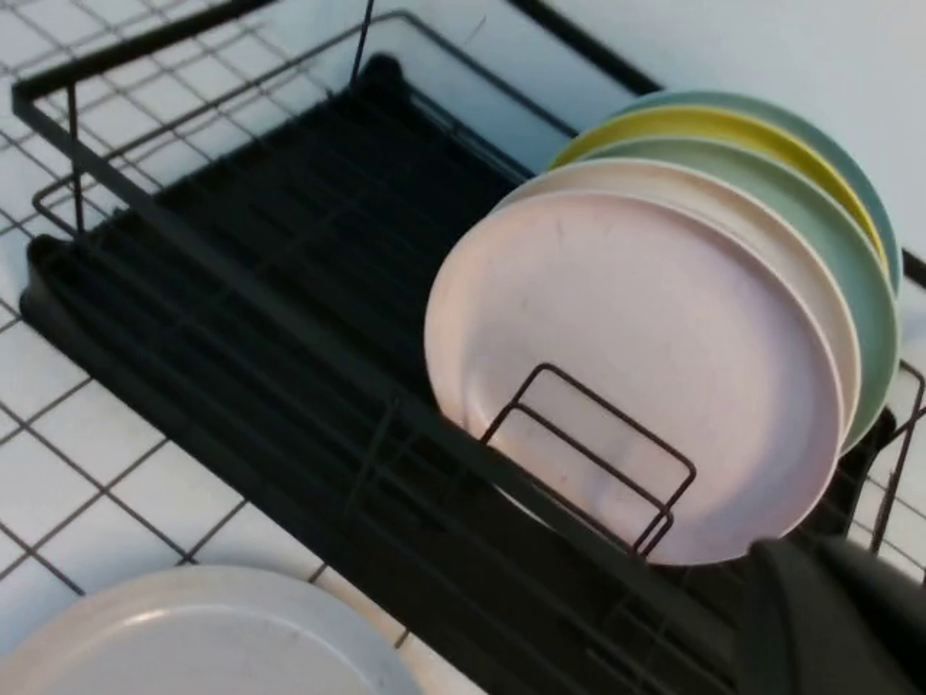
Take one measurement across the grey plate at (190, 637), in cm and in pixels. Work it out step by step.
Real span ≈ 14.2 cm
Edge pixels: (38, 629), (374, 629)
Apparent span = 374 - 38 = 336 px
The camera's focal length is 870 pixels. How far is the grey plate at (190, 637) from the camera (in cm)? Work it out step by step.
Distance = focal length * real span / apparent span = 870 * 14.2 / 336 = 36.8 cm
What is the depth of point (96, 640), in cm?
36.6
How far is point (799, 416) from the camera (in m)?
0.352
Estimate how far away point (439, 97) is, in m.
0.660
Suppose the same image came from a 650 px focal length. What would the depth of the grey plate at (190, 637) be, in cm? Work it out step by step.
Distance = focal length * real span / apparent span = 650 * 14.2 / 336 = 27.5 cm
